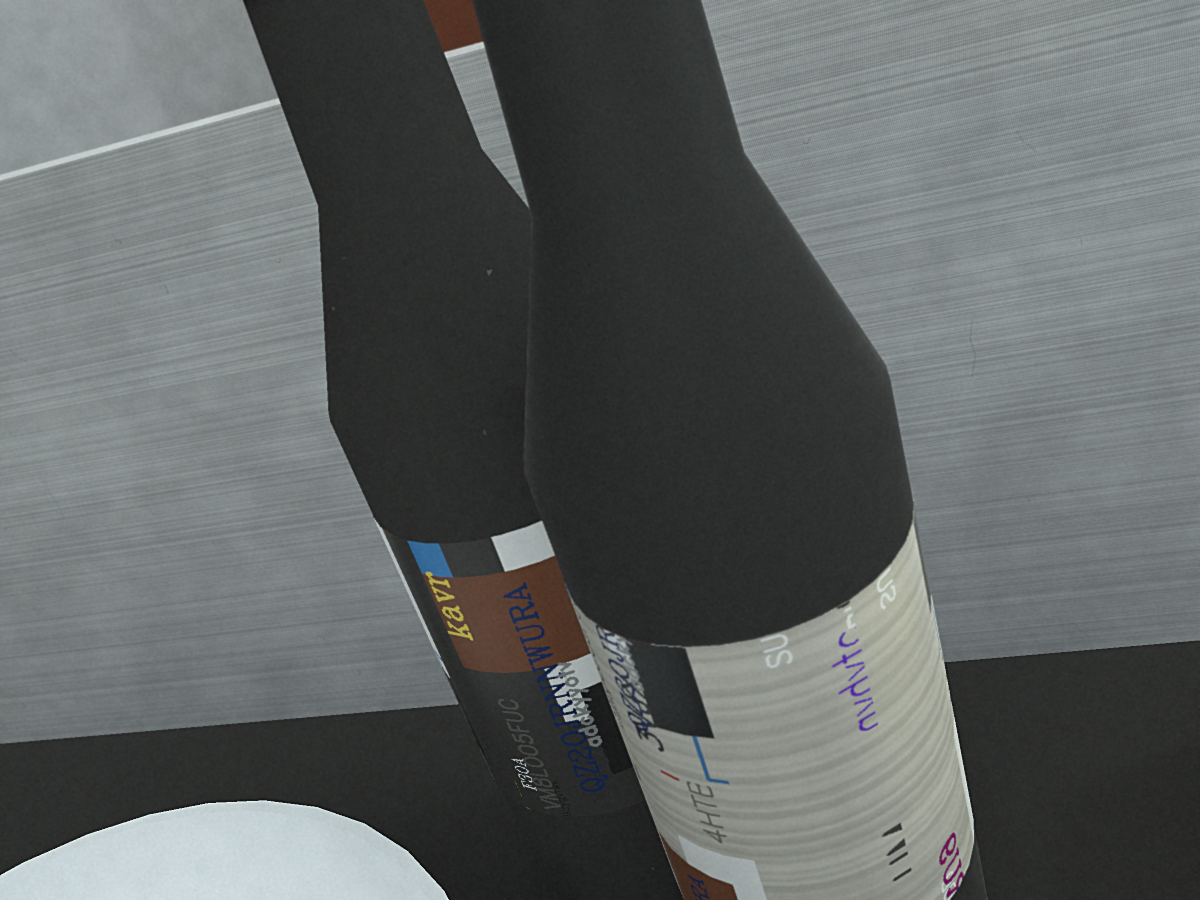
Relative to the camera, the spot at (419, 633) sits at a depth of 78.2 cm.
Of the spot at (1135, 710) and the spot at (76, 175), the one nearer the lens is the spot at (1135, 710).
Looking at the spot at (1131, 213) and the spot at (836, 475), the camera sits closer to the spot at (836, 475).
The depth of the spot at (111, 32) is 218.5 cm.
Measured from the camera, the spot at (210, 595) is 80.0 cm away.
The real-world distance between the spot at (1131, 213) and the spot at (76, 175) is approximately 55.2 cm.
